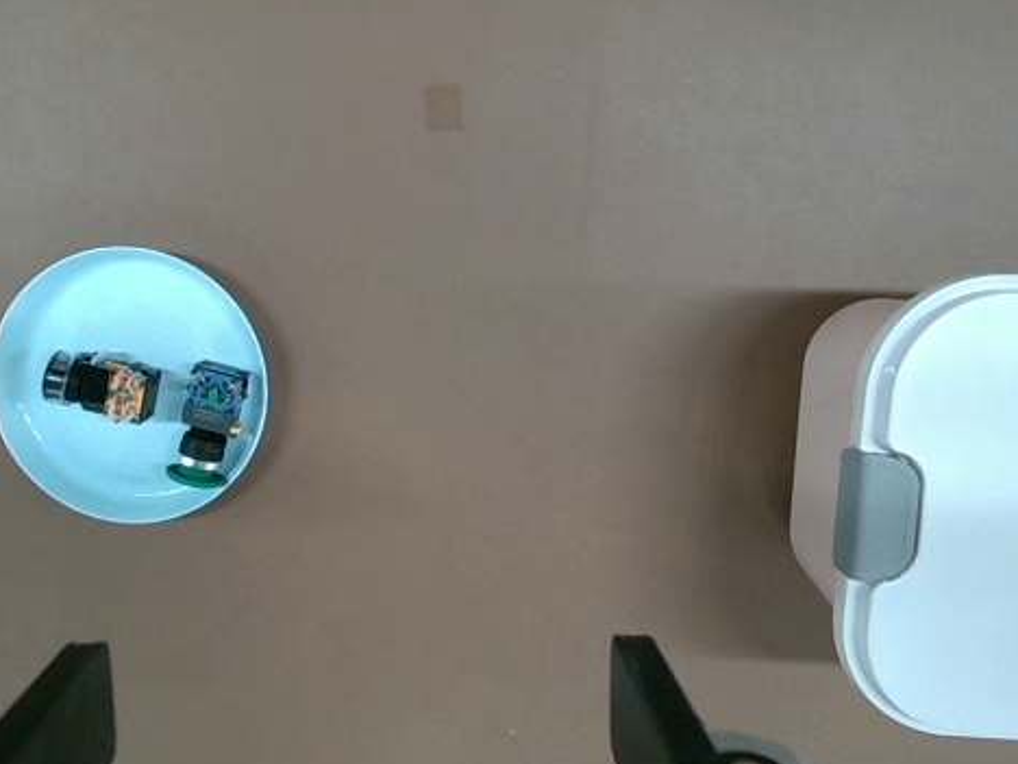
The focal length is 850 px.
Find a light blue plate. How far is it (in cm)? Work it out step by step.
Position in the image: (46, 312)
Endpoints: (128, 247), (128, 523)
Span in the image = 523 - 247 = 276 px
Actual span ≈ 18.6 cm
Depth = focal length * actual span / span in the image = 850 * 18.6 / 276 = 57.3 cm
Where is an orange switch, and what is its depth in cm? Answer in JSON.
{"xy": [105, 388], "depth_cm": 53.9}
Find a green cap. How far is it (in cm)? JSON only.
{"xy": [212, 416], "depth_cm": 54.0}
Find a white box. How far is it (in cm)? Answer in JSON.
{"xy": [990, 525], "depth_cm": 41.4}
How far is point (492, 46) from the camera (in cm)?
53.7
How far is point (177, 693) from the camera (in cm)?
59.8
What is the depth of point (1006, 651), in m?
0.422
